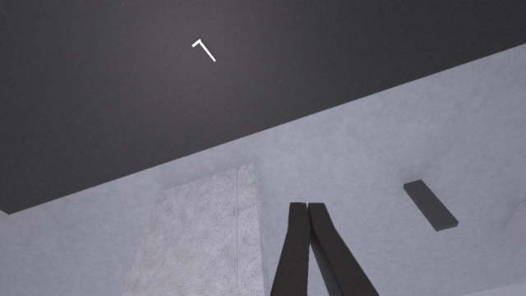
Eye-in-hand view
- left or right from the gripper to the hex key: Left.
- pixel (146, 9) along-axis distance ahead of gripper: 25.5cm.
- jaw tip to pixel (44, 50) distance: 40.4cm.
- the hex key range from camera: 32.7cm.
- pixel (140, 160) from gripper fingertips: 40.1cm.
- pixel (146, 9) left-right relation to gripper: Left.
